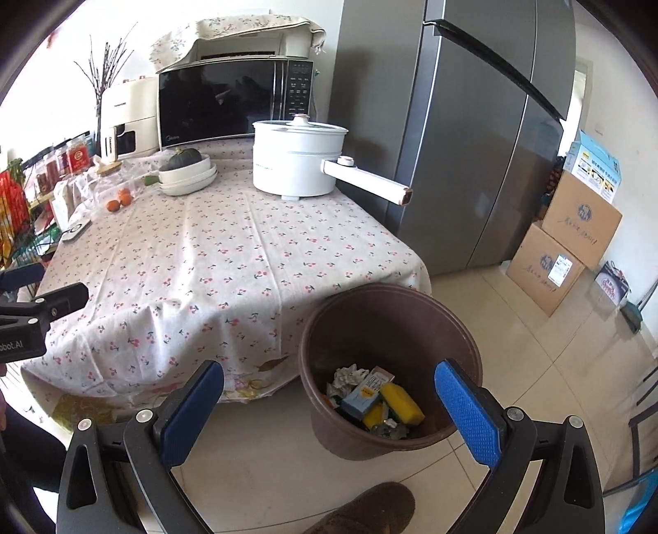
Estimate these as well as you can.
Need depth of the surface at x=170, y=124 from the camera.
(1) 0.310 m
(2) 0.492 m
2
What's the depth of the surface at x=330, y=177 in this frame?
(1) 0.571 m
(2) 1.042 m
1
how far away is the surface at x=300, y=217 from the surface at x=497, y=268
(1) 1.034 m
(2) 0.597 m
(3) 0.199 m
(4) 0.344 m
1
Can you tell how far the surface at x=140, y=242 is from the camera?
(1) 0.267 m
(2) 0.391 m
2
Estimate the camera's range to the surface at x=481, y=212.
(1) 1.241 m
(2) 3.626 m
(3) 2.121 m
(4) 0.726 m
4
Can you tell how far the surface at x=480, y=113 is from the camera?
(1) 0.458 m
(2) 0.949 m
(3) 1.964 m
1
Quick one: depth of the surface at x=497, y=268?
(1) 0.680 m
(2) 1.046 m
2
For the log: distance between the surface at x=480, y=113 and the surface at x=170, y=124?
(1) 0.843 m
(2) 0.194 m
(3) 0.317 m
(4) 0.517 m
1
